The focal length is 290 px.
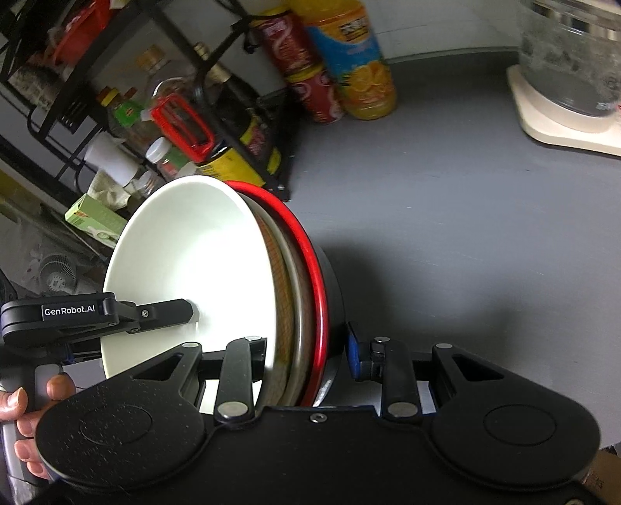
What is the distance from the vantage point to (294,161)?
0.40m

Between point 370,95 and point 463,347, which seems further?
point 370,95

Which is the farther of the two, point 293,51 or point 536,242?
point 293,51

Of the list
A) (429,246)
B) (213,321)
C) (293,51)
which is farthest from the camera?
(293,51)

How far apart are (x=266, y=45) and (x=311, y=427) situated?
407mm

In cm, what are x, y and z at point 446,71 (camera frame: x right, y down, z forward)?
(19.0, -27.7, 33.4)

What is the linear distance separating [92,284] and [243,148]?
1377 mm

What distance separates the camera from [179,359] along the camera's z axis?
0.269 feet

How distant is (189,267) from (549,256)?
1.013ft

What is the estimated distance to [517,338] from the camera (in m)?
0.20

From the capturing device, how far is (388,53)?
0.34 meters

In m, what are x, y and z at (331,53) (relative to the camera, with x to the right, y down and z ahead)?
(0.014, -0.241, 0.280)

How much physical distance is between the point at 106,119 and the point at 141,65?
35.1 centimetres

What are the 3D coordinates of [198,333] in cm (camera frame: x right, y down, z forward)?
(-8.8, 5.6, 19.2)

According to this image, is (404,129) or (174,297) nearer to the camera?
(174,297)

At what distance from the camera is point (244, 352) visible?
88mm

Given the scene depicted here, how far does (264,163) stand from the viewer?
0.32m

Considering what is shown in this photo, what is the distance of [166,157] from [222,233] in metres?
0.27

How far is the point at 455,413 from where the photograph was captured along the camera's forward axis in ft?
0.17

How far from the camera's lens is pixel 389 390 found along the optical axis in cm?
6.5

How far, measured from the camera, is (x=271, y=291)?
0.10 metres

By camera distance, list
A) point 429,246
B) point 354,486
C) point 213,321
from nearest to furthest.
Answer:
point 354,486 → point 213,321 → point 429,246

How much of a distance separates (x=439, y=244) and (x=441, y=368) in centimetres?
20.9
